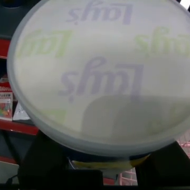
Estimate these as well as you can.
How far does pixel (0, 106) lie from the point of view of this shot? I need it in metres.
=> 0.700
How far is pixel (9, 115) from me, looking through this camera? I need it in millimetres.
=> 691
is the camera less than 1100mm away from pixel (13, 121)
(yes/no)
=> yes
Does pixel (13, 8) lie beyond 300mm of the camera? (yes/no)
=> yes
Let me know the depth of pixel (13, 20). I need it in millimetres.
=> 402
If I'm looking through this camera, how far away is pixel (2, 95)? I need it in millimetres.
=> 712
